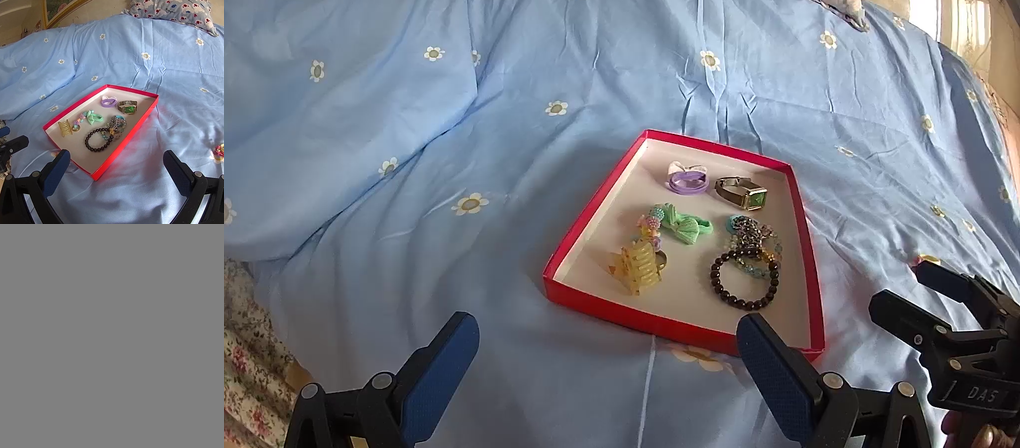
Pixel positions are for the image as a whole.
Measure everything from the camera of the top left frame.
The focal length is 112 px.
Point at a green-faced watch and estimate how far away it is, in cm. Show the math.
Pixel: (128, 107)
Opposite edges: (117, 107), (137, 107)
Size in pixels = 137 - 117 = 20 px
Actual size: about 5.5 cm
Distance from the camera = focal length * actual size / size in pixels = 112 * 5.5 / 20 = 30.8 cm
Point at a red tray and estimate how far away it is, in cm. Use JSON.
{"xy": [142, 118], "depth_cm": 24.9}
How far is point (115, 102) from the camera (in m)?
0.340
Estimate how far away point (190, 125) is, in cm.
22.7
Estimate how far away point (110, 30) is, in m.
0.528
